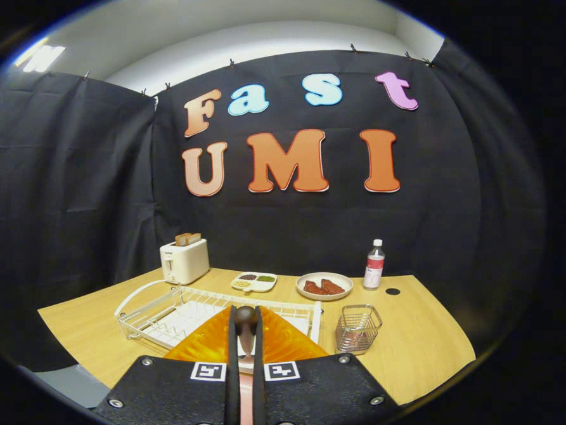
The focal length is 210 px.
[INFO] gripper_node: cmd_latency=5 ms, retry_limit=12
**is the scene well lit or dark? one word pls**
Lit

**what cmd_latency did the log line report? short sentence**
The log reported a cmd_latency of 5 ms.

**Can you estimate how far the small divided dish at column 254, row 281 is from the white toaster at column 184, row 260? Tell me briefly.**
About 254mm apart.

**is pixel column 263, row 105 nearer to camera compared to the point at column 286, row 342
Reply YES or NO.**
NO

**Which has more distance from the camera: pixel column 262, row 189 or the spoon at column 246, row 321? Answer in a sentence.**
Pixel column 262, row 189 is further away.

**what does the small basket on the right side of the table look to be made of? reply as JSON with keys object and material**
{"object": "small basket", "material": "metal wire"}

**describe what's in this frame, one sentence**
A fisheye view from above a gripper shows a light wood table with a toaster, dish rack, plates, a wire basket and a bottle, in front of a black curtain with letters reading "Fast UMI".

